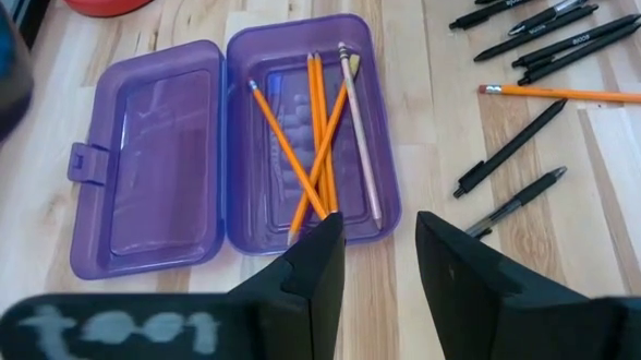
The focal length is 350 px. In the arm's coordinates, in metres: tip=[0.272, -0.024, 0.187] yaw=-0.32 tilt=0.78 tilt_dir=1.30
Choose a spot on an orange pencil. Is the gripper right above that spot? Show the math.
Orange pencil: at (487, 88)
Spot straight below the gripper: (376, 289)
Offset right in the picture ≈ 0.113 m
Offset up in the picture ≈ 0.181 m
Picture right, in the arm's axes = (cos(yaw), sin(yaw)) = (cos(-0.32), sin(-0.32)) = (0.949, -0.315)
Picture up, in the arm's axes = (-sin(yaw), cos(yaw)) = (0.315, 0.949)
Move = offset right × picture right + offset up × picture up = 0.113 × (0.949, -0.315) + 0.181 × (0.315, 0.949) = (0.164, 0.136) m
Goal = tip + move = (0.272, -0.024) + (0.164, 0.136) = (0.436, 0.112) m
Distance to move = √(0.164² + 0.136²) = 0.213 m
Lined up (within 0.02 m)? 0.213 ≥ 0.02, so no
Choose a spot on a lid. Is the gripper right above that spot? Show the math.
Lid: at (144, 165)
Spot straight below the gripper: (376, 289)
Offset right in the picture ≈ -0.220 m
Offset up in the picture ≈ 0.115 m
Picture right, in the arm's axes = (cos(yaw), sin(yaw)) = (cos(-0.32), sin(-0.32)) = (0.949, -0.315)
Picture up, in the arm's axes = (-sin(yaw), cos(yaw)) = (0.315, 0.949)
Move = offset right × picture right + offset up × picture up = -0.220 × (0.949, -0.315) + 0.115 × (0.315, 0.949) = (-0.173, 0.178) m
Goal = tip + move = (0.272, -0.024) + (-0.173, 0.178) = (0.099, 0.154) m
Distance to move = √((-0.173)² + 0.178²) = 0.248 m
Lined up (within 0.02 m)? 0.248 ≥ 0.02, so no
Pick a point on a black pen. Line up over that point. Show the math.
Black pen: at (481, 170)
Spot straight below the gripper: (376, 289)
Offset right in the picture ≈ 0.095 m
Offset up in the picture ≈ 0.097 m
Picture right, in the arm's axes = (cos(yaw), sin(yaw)) = (cos(-0.32), sin(-0.32)) = (0.949, -0.315)
Picture up, in the arm's axes = (-sin(yaw), cos(yaw)) = (0.315, 0.949)
Move = offset right × picture right + offset up × picture up = 0.095 × (0.949, -0.315) + 0.097 × (0.315, 0.949) = (0.121, 0.062) m
Goal = tip + move = (0.272, -0.024) + (0.121, 0.062) = (0.393, 0.038) m
Distance to move = √(0.121² + 0.062²) = 0.136 m
Already lined up (within 0.02 m)? 0.136 ≥ 0.02, so no
